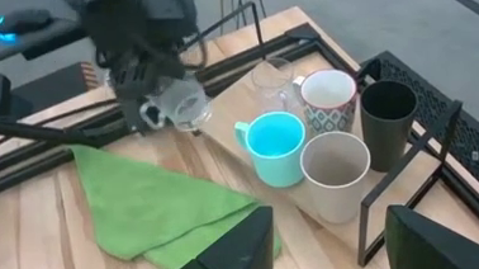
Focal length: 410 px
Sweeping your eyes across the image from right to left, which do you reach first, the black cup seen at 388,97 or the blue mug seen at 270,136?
the black cup
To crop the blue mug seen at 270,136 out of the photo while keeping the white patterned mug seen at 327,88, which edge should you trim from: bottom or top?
bottom
